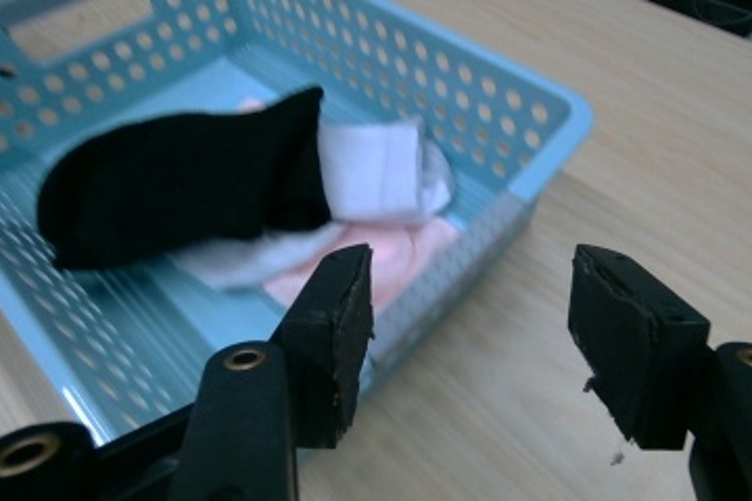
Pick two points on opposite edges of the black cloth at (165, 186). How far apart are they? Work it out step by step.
Physical span ≈ 15.7 cm
Endpoints: (39, 210), (318, 157)
Span in pixels = sqrt((318 - 39)^2 + (210 - 157)^2) = 284 px
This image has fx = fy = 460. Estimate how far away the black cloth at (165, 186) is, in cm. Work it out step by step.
Depth = focal length * physical span / span in pixels = 460 * 15.7 / 284 = 25.4 cm
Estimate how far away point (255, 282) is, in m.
0.228
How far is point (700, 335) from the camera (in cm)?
6.9
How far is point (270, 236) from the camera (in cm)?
23.1
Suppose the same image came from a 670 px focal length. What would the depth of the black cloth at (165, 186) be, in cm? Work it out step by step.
Depth = focal length * physical span / span in pixels = 670 * 15.7 / 284 = 37.0 cm
